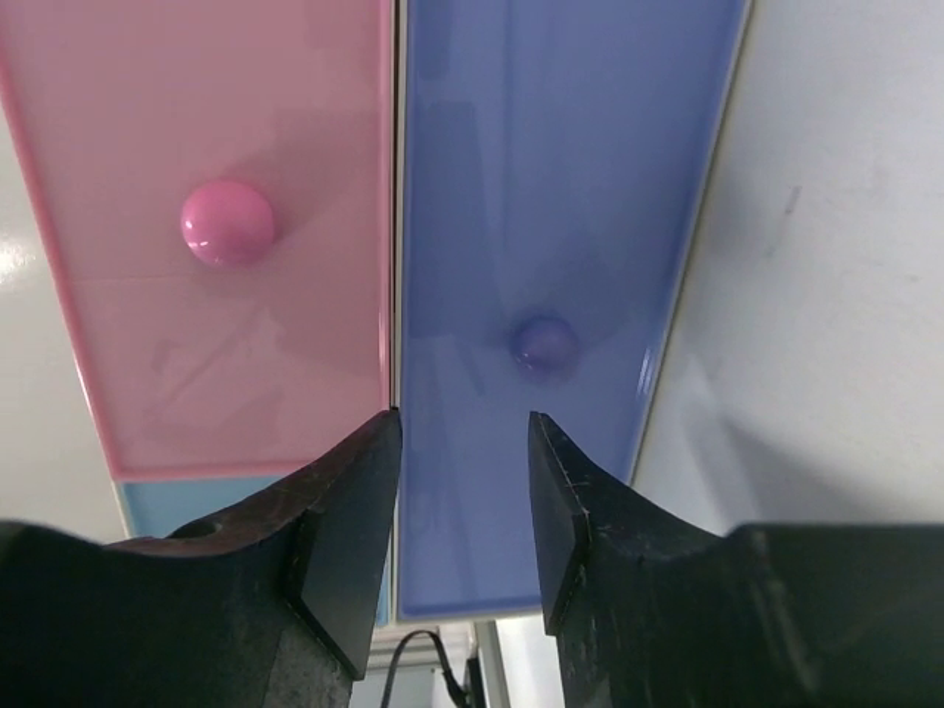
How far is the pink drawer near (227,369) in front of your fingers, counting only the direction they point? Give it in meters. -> 0.009 meters
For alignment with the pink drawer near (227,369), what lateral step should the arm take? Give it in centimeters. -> 6.0 centimeters left
